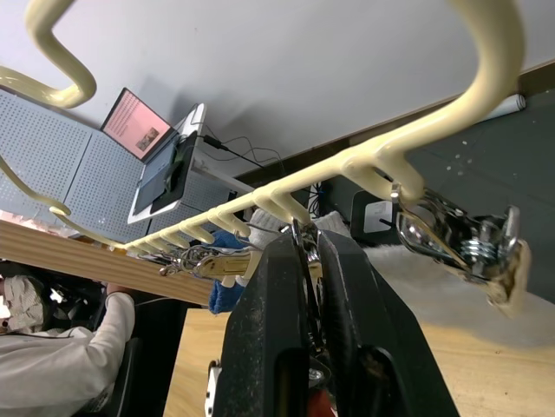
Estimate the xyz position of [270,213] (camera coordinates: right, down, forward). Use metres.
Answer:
(-0.003, 0.002, 0.114)

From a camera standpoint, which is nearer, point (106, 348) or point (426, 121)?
point (426, 121)

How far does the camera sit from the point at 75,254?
47.1 centimetres

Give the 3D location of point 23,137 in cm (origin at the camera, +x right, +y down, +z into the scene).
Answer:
(-105.3, -28.3, 138.7)

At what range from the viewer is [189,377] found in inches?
24.07

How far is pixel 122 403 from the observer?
87.7 cm

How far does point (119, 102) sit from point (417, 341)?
53.12 inches

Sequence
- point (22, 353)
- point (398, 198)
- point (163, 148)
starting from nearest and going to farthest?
1. point (398, 198)
2. point (22, 353)
3. point (163, 148)

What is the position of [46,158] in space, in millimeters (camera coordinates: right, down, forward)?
(-986, -202, 1428)

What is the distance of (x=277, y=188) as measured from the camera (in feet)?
0.337

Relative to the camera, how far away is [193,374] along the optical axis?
1.981 ft

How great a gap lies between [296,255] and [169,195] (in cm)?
107.8

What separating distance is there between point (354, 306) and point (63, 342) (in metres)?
1.129

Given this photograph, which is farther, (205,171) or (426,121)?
(205,171)

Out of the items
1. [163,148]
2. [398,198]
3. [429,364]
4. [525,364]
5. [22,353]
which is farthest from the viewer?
[163,148]

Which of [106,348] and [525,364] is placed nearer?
[525,364]

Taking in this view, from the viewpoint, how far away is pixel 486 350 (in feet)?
0.932

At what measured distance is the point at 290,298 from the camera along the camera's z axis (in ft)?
0.222

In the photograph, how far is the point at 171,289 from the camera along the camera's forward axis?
1.781 ft

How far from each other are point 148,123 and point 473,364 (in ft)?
4.041

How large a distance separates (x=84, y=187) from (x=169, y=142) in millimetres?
541

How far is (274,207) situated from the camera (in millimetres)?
108
